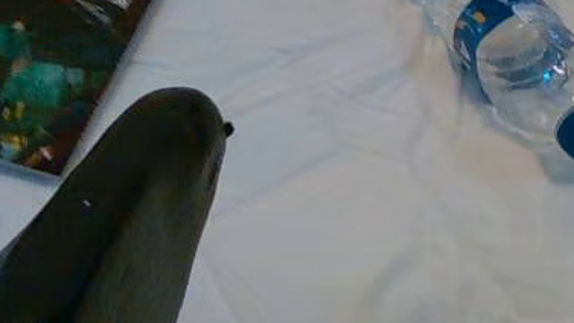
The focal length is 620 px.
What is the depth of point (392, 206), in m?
0.307
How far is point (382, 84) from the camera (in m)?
0.363
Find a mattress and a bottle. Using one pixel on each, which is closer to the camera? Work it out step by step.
Mattress: at (411, 287), depth ≈ 28.4 cm
Bottle: at (510, 43), depth ≈ 34.9 cm
Compare the depths: 28.4 < 34.9
Closer: mattress
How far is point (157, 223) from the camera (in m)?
0.075
